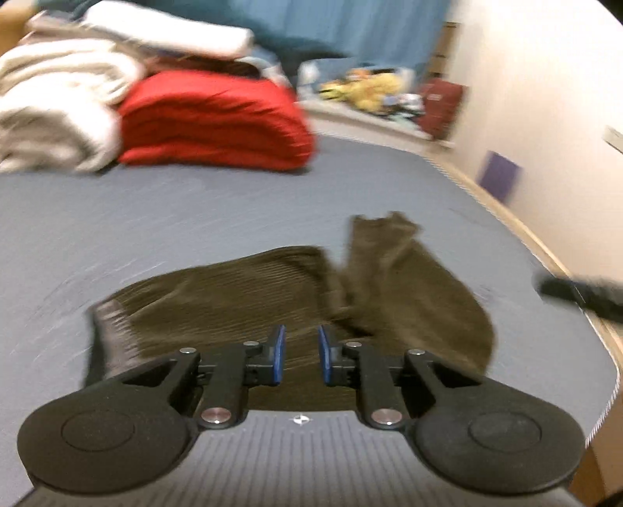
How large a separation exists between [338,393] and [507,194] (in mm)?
1557

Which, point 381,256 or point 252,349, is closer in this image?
point 252,349

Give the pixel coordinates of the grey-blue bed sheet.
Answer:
(155, 218)

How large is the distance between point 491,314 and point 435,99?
1347 millimetres

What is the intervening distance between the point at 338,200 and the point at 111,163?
692 mm

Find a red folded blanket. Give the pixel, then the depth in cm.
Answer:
(217, 121), 67.4 cm

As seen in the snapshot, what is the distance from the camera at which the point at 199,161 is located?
798 mm

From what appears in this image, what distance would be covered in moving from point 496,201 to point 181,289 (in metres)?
1.268

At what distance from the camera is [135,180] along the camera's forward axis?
0.649 m

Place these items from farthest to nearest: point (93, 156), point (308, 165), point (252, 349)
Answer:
1. point (308, 165)
2. point (93, 156)
3. point (252, 349)

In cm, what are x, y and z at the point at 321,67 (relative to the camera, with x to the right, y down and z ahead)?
(12.0, -129.7, 160.8)

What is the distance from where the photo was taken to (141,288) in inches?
15.43

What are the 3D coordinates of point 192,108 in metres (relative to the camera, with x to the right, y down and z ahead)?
(-0.285, -0.396, 0.629)

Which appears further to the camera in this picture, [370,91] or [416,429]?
[370,91]

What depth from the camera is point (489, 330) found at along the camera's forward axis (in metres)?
0.453

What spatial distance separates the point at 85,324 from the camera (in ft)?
1.066

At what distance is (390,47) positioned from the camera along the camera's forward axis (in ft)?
5.306

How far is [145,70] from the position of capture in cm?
61.0

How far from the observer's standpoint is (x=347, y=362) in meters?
0.102
